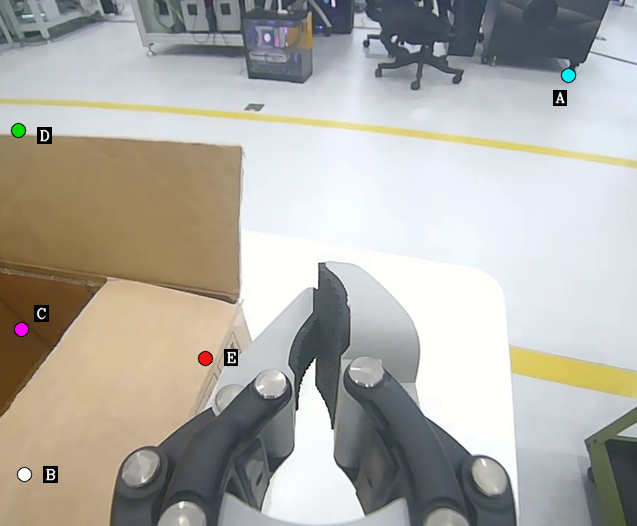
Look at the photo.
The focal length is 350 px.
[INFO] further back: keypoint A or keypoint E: keypoint A
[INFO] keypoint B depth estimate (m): 0.20
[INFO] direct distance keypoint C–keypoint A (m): 3.76
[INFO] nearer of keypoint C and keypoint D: keypoint C
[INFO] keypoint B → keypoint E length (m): 0.13
